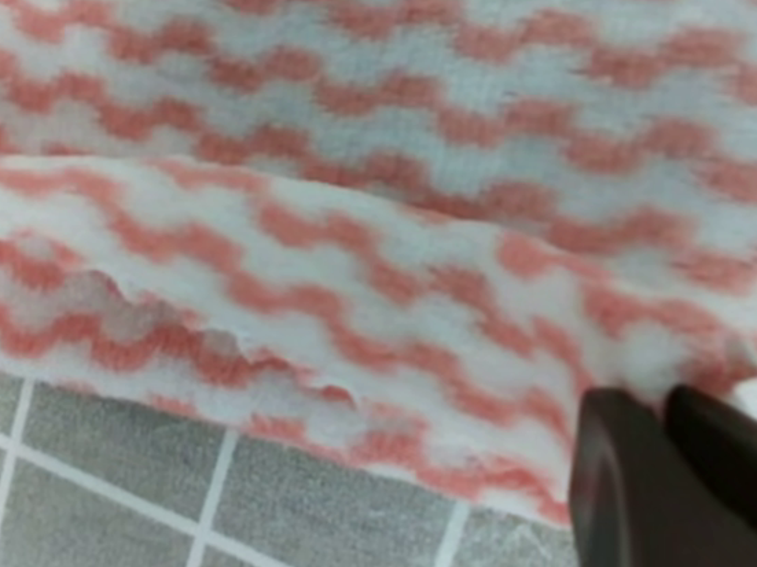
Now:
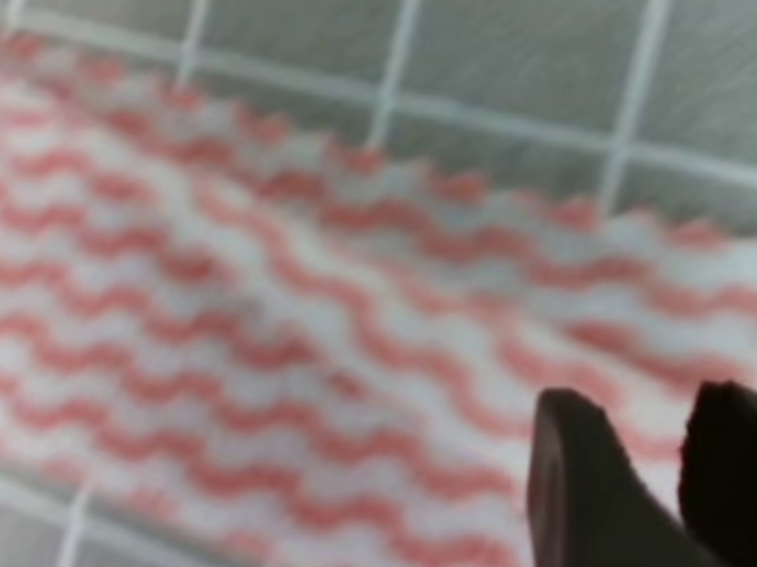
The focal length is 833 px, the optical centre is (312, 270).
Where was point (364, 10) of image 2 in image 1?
out of view
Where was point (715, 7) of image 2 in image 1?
out of view
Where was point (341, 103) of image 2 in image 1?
out of view
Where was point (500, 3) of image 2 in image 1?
out of view
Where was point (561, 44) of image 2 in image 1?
out of view
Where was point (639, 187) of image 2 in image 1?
out of view
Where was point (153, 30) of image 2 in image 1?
out of view
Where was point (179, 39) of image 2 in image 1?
out of view
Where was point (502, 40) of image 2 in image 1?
out of view
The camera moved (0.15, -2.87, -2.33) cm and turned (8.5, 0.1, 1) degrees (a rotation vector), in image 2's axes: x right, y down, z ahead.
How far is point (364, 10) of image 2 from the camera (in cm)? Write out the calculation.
Same point in image 1: out of view, so can't triangulate
Estimated depth: about 18.3 cm
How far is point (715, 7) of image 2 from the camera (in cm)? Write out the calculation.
Same point in image 1: out of view, so can't triangulate
Estimated depth: about 16.4 cm
